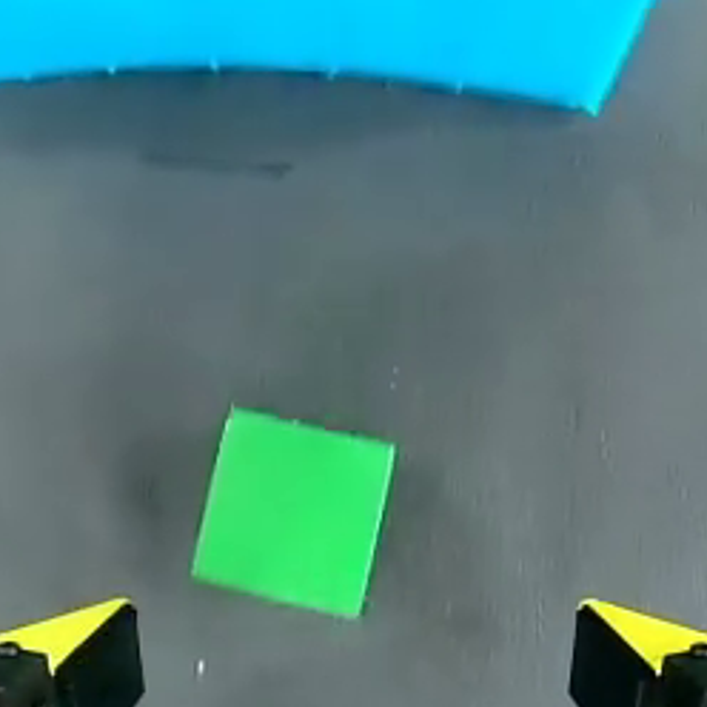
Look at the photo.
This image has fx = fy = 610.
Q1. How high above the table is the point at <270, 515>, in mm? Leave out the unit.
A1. 27

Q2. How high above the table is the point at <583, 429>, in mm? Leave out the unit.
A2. 0

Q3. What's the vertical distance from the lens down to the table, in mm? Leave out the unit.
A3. 124

